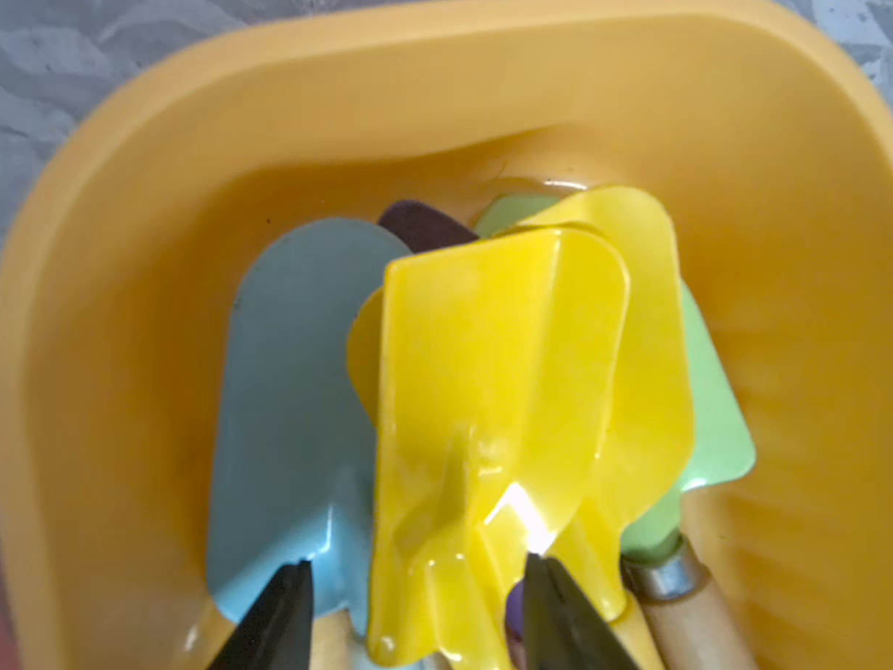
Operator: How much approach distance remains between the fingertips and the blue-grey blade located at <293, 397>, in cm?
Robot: 1.8 centimeters more.
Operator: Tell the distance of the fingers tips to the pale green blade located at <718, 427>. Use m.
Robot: That's about 0.093 meters.
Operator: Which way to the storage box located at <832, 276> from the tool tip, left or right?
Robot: Right, as far as I can tell.
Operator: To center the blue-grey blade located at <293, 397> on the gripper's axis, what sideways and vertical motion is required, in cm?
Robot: Move the gripper 2.5 centimeters left and 2.6 centimeters up.
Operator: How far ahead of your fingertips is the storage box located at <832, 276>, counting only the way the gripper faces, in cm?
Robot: Estimated 3.9 centimeters.
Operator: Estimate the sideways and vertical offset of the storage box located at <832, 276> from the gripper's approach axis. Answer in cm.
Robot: The in-plane displacement from the gripper axis to the storage box located at <832, 276> amounts to 9.3 centimeters right and 4.2 centimeters up.
